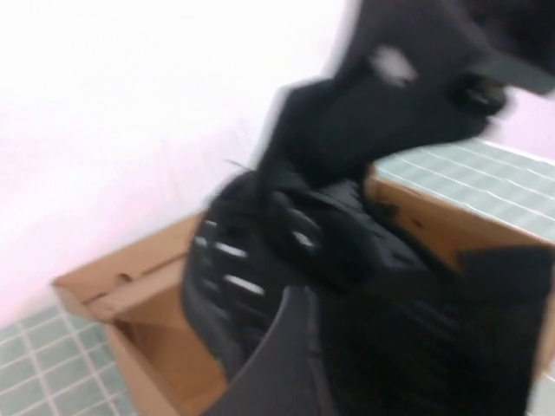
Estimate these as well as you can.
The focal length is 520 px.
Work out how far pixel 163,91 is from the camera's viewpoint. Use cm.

About 63.5 centimeters.

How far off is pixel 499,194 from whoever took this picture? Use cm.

About 74.3 centimeters.

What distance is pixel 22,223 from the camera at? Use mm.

About 605 millimeters.

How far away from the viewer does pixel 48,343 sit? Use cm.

About 59.6 centimeters.

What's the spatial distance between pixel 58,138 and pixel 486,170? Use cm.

About 60.5 centimeters.

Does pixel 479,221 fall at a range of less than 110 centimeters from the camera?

Yes.

